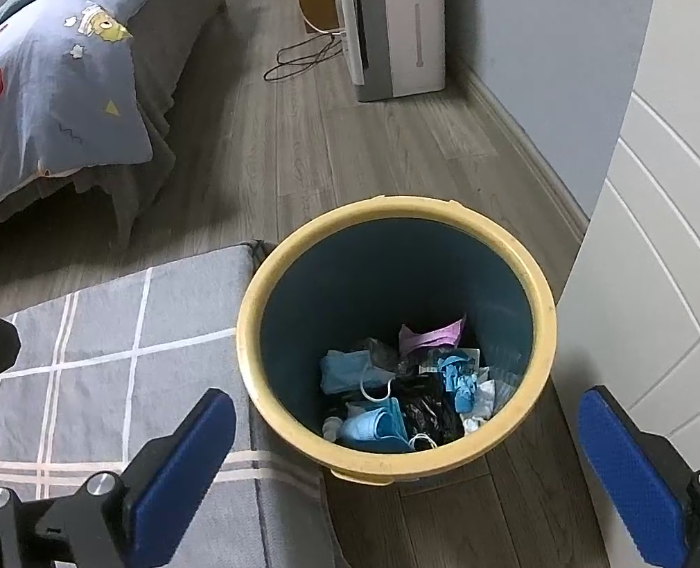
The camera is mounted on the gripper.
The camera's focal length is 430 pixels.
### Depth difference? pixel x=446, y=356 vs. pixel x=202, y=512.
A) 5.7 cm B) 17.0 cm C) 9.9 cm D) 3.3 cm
B) 17.0 cm

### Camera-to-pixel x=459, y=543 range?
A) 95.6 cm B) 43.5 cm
B) 43.5 cm

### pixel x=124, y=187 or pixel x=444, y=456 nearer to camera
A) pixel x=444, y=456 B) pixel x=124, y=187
A) pixel x=444, y=456

